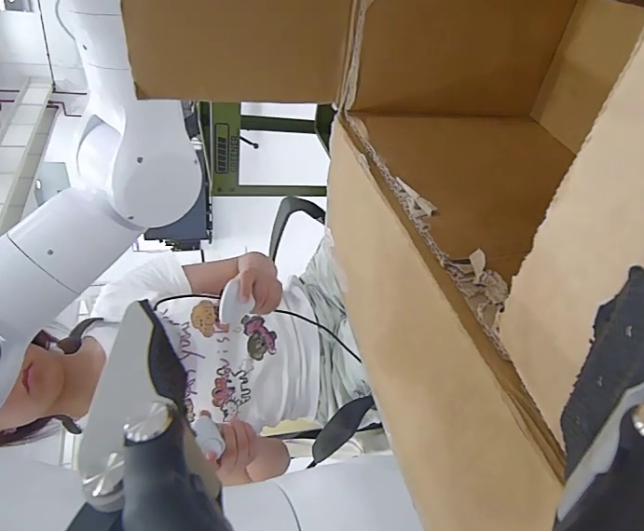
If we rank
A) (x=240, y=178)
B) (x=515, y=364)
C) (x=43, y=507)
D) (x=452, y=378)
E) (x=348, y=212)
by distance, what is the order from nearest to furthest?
(x=515, y=364) → (x=452, y=378) → (x=348, y=212) → (x=43, y=507) → (x=240, y=178)

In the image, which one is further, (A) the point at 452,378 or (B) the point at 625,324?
(A) the point at 452,378

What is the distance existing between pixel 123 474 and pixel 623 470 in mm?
85

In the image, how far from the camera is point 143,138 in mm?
467

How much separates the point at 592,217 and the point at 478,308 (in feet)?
0.218

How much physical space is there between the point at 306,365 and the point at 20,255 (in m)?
0.505

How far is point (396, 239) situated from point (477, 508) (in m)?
0.125

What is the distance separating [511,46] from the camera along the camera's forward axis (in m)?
0.280

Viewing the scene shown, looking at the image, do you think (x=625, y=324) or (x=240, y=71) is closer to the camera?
(x=625, y=324)

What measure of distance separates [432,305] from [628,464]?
0.131 meters

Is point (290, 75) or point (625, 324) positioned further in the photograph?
point (290, 75)

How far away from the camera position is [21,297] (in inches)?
19.74

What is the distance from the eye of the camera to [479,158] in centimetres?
26.0

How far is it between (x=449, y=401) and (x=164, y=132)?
404 mm

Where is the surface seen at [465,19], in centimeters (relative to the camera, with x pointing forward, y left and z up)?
(26.0, -8.5, 15.1)

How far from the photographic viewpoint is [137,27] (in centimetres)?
23.6

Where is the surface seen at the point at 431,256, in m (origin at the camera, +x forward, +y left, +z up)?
(0.197, -0.048, 0.004)

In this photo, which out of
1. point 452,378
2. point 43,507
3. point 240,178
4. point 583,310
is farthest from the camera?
point 240,178

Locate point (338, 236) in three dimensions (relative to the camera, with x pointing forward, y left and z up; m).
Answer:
(0.312, -0.010, 0.020)

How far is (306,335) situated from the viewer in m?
0.887

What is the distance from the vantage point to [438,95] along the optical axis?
292mm

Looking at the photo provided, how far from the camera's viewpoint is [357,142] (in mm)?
265

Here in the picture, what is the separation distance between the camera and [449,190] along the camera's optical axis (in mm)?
229
